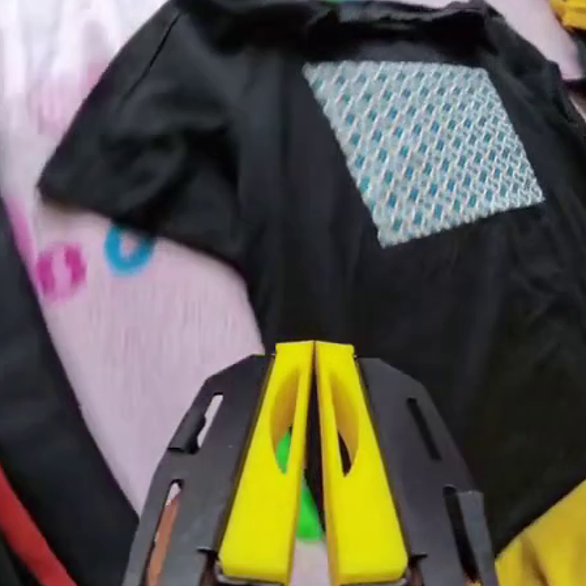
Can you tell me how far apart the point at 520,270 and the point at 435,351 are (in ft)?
0.578

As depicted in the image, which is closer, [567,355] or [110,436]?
[110,436]

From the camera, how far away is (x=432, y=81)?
16.93 inches

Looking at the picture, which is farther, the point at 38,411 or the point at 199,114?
the point at 199,114

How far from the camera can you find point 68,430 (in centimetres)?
25.8

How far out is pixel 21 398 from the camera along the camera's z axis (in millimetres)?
244

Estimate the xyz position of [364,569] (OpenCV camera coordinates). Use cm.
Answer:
(1.3, 5.0, 5.3)

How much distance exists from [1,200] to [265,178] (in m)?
0.260

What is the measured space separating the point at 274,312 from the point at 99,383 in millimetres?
169

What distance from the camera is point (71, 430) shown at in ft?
0.851

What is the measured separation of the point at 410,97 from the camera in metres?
0.414

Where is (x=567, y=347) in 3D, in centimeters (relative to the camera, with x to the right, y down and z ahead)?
(38.0, 6.2, 41.8)

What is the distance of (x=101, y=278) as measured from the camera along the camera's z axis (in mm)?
302

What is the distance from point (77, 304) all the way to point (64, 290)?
19mm

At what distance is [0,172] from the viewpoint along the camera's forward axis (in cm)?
28.9

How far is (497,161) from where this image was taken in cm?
43.6

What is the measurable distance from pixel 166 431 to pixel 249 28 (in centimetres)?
43.8

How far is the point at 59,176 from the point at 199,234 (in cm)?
15.1

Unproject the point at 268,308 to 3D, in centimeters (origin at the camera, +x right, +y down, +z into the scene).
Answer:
(-2.2, 1.3, 32.6)

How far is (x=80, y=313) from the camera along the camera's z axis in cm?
29.4

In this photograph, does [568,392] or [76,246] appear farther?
[568,392]
